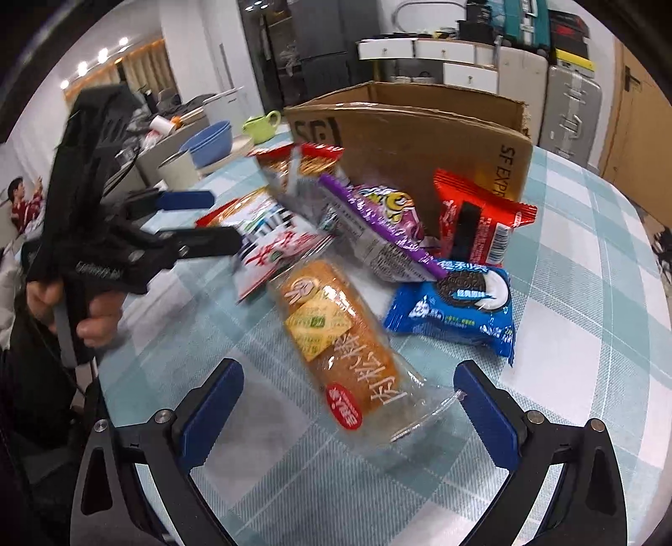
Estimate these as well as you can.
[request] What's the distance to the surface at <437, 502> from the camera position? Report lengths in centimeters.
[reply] 10.2
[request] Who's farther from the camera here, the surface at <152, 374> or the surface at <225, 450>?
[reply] surface at <152, 374>
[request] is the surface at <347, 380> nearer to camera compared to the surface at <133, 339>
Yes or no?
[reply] yes
